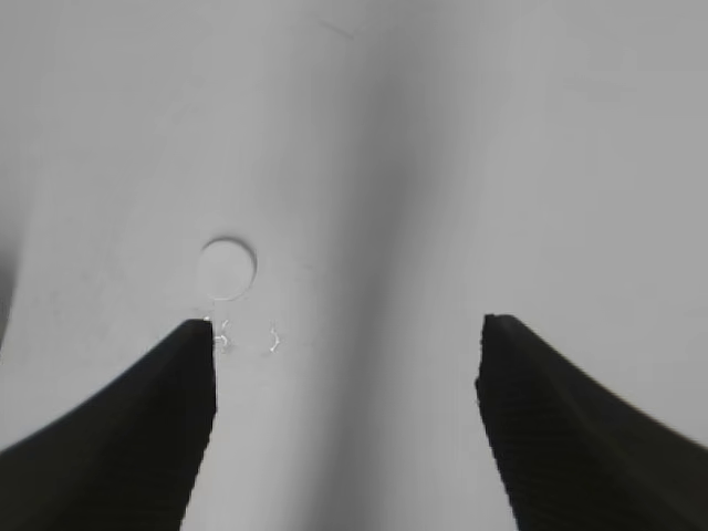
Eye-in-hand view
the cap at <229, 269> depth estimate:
35.7 cm
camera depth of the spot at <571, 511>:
7.9 cm
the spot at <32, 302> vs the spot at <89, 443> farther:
The spot at <32, 302>
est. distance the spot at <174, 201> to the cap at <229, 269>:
5.6 cm
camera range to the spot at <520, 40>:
36.4 cm
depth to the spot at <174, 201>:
35.2 cm
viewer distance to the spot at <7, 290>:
34.6 cm
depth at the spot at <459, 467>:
37.9 cm
